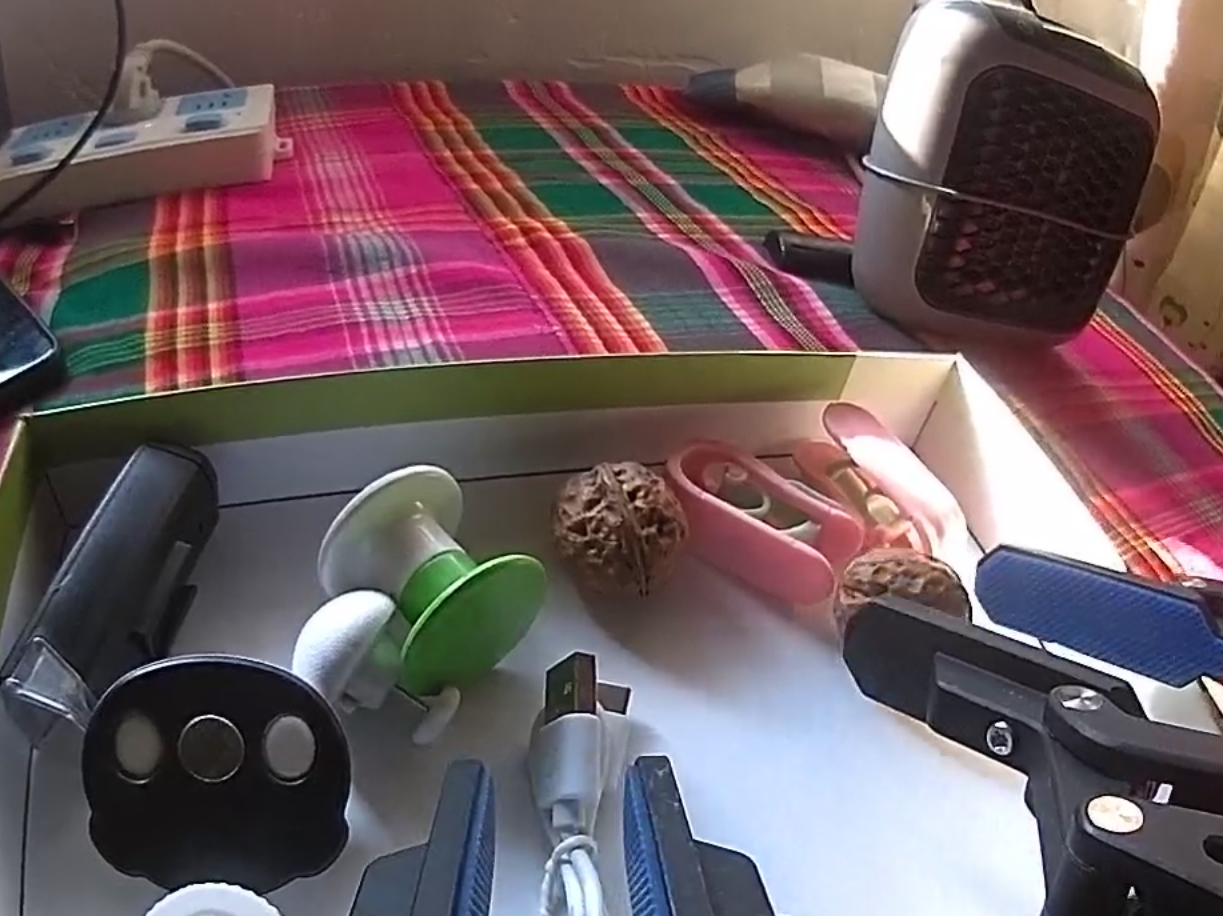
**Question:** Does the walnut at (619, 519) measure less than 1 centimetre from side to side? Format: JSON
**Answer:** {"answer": false}

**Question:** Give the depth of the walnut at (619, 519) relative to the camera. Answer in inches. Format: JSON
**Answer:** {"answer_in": 7}

